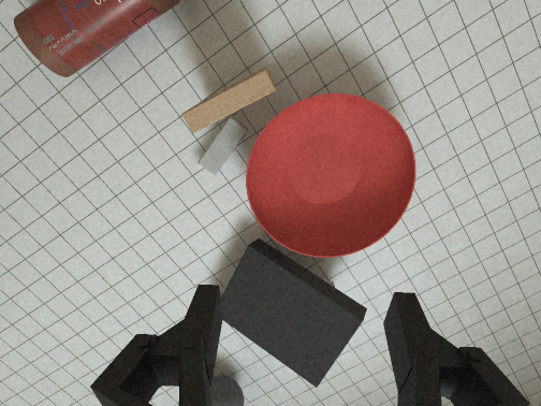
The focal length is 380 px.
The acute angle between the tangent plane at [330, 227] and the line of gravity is 53 deg.
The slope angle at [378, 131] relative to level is 41 deg.
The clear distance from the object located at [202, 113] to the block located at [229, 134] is 0.4 inches.
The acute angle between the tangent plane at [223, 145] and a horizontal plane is 0 deg.
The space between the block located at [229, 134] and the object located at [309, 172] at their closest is 1.0 inches.
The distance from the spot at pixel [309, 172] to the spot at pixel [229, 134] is 3.9 inches.
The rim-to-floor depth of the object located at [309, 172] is 1.8 inches.
